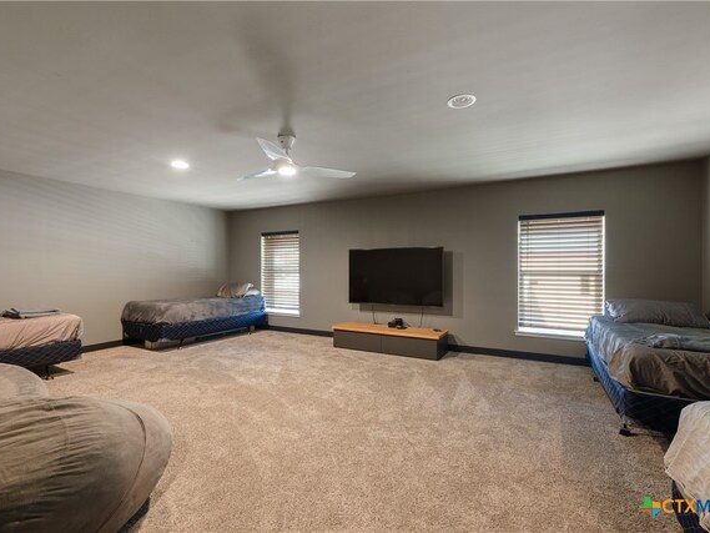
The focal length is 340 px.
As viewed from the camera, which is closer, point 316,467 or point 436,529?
point 436,529

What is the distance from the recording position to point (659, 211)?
398 cm

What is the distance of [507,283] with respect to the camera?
4.71 meters

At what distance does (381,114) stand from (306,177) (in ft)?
6.42

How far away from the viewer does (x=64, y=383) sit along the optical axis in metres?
3.45

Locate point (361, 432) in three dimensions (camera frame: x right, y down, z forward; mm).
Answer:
(43, 1233, 2517)

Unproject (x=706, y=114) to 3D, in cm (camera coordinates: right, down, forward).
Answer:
(268, -116, 265)

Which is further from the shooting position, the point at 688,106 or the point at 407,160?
the point at 407,160

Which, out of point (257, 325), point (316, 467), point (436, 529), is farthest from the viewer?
point (257, 325)

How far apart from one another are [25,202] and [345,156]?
4.22m

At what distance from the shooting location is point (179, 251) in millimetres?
6212

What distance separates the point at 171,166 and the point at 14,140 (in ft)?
4.38

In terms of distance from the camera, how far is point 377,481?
1.95 metres

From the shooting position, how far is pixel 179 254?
6212mm

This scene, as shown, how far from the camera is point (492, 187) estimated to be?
4.79 metres

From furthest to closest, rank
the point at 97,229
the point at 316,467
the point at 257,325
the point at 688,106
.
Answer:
the point at 257,325 > the point at 97,229 > the point at 688,106 > the point at 316,467

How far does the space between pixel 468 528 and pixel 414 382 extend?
2028 mm

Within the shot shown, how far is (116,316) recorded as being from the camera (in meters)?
5.22

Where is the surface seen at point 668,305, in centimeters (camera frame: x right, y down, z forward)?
(320, 40, 355)

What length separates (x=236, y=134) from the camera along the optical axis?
117 inches

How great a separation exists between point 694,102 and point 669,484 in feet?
8.30

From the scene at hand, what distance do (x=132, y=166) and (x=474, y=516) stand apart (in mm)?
4611
